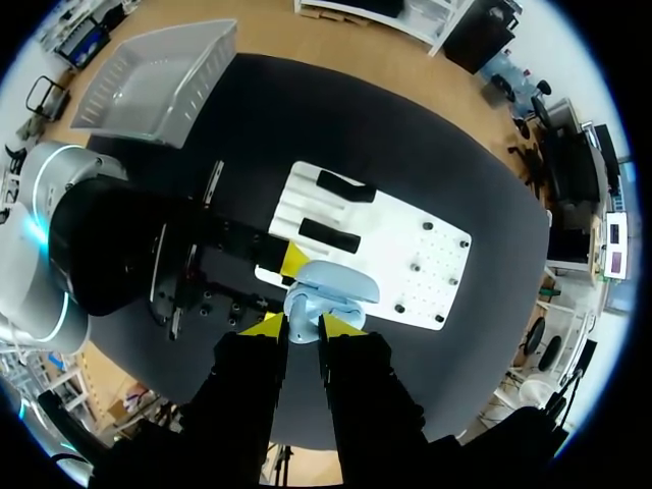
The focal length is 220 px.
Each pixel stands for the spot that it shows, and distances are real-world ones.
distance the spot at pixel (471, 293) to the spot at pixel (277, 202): 34.6 centimetres.
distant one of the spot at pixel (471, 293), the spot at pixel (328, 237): The spot at pixel (471, 293).
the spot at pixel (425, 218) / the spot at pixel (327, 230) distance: 14.6 centimetres.
